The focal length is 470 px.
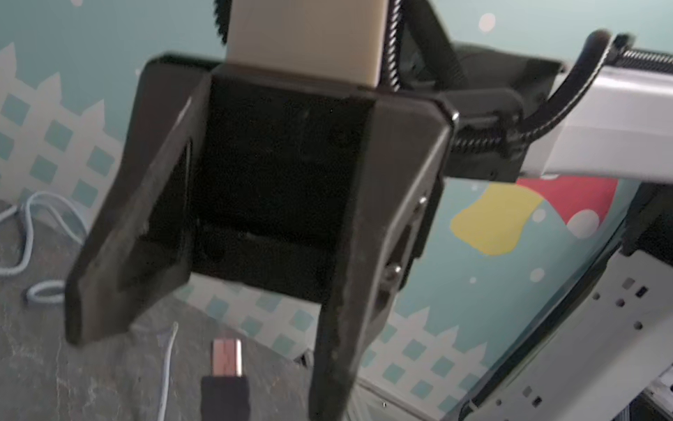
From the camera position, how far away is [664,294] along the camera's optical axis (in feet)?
1.273

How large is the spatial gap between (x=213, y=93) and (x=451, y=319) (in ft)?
2.242

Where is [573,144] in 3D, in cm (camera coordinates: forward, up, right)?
(29.0, 3.2, 12.0)

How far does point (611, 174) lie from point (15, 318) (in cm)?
46.3

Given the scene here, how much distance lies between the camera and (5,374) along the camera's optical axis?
0.322 meters

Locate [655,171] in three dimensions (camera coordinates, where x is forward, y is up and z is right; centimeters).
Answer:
(31.9, 1.9, 17.3)

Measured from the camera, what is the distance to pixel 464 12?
0.627 metres

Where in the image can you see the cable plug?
(224, 420)

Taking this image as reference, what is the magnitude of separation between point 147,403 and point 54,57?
0.401m

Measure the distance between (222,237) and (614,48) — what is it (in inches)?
8.80

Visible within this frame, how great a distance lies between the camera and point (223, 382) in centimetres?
9.2

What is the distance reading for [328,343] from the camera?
9.2cm

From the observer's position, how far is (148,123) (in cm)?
11.6

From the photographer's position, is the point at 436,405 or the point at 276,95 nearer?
the point at 276,95

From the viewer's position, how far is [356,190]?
0.116 meters

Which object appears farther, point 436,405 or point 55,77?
point 436,405

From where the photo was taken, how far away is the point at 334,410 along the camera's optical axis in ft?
0.290
